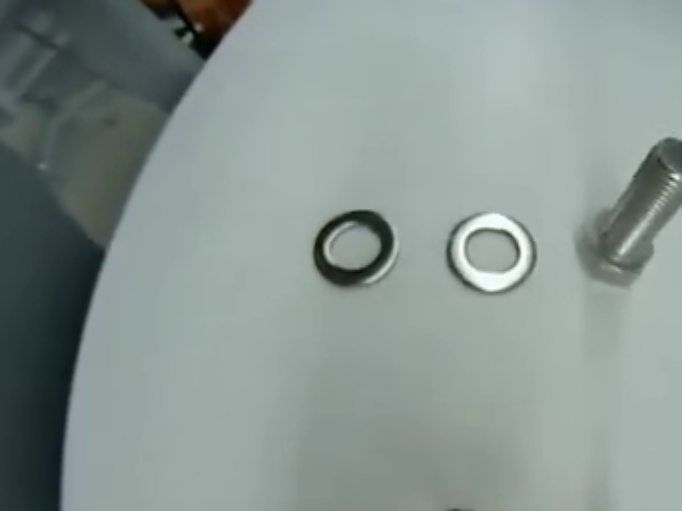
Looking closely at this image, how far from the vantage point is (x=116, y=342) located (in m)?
0.186

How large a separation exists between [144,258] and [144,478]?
0.105 meters

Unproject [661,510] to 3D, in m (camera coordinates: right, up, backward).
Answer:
(0.113, -0.089, -0.099)

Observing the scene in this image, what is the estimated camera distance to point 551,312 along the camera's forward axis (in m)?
0.144

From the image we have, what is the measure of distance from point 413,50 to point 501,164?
104 mm

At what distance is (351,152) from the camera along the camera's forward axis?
0.201 m

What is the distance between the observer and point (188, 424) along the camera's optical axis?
0.158 metres

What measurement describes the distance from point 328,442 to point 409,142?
0.452 feet

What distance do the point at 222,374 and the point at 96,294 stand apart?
0.328ft

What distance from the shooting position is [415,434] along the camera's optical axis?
13.6cm

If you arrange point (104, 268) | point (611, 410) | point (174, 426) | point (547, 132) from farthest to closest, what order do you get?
point (104, 268), point (547, 132), point (174, 426), point (611, 410)

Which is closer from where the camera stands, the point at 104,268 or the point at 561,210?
the point at 561,210

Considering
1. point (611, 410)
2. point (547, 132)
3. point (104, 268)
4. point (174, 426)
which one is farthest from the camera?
point (104, 268)

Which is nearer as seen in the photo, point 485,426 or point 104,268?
point 485,426

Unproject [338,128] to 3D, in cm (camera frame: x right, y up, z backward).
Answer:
(-0.4, 6.5, -21.2)

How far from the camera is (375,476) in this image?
13.2cm

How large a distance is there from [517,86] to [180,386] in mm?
221

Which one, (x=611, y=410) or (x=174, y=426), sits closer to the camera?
(x=611, y=410)

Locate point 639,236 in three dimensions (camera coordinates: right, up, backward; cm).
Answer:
(10.3, 1.2, -12.3)

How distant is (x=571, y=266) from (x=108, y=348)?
216 mm

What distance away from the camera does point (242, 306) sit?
0.577ft

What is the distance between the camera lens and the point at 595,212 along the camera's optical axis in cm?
16.0

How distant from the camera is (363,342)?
15.6cm
